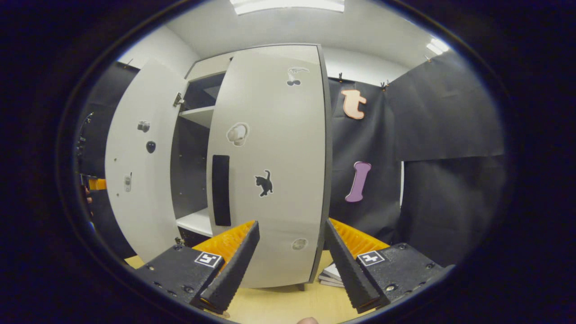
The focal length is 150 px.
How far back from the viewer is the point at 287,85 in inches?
12.90

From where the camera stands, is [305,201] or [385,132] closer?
[305,201]

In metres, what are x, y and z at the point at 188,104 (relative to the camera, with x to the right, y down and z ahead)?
(-0.390, -0.272, 0.415)

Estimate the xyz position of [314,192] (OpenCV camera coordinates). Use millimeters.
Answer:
(63, 74, 324)

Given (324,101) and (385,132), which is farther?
(385,132)

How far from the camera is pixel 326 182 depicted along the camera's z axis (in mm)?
325

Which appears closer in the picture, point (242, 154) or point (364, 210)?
point (242, 154)

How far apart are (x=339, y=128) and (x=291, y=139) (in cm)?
69.9

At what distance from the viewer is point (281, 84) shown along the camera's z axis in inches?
12.88

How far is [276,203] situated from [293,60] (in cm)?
47.9

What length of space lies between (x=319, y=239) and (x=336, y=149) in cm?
71.2

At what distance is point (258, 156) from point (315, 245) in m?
0.30

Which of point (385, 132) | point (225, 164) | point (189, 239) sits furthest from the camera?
point (385, 132)

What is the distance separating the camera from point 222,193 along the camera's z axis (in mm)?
309

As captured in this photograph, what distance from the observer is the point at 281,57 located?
33.4 centimetres

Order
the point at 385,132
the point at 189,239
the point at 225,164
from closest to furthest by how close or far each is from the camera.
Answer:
the point at 225,164 → the point at 189,239 → the point at 385,132

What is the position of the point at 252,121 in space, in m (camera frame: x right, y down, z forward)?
(-0.084, -0.118, 0.323)

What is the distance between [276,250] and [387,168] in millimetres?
972

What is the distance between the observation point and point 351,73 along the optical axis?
909mm

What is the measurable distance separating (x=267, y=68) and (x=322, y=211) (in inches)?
18.53

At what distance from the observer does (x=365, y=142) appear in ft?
2.90

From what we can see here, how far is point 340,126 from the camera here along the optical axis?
898 millimetres

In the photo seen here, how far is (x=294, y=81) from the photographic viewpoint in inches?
12.94
